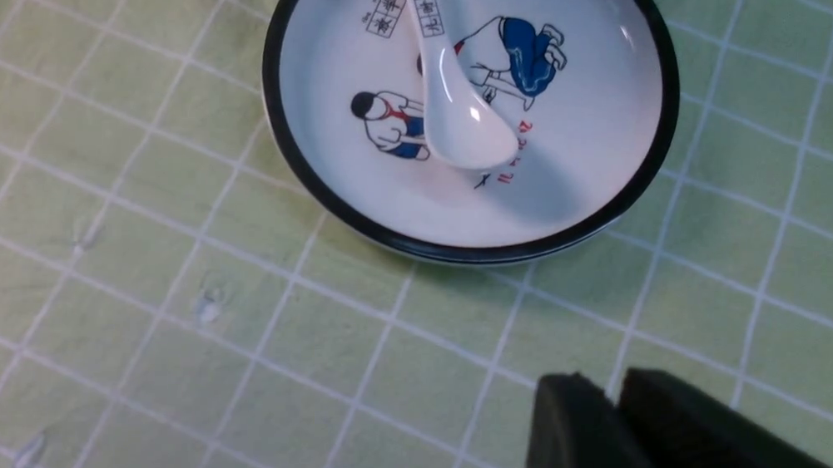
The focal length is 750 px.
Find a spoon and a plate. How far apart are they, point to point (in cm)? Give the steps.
Spoon: pixel (471, 140), depth ~ 33.5 cm
Plate: pixel (545, 11), depth ~ 37.4 cm
Offset in the image plane ~ 8.1 cm
Depth offset = 37.4 - 33.5 = 3.9 cm
Distance = sqrt(offset in the image plane**2 + depth offset**2) = sqrt(8.1**2 + 3.9**2) = 9.0 cm
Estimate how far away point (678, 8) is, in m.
0.379
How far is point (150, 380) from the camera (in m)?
0.327
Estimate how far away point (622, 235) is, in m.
0.342
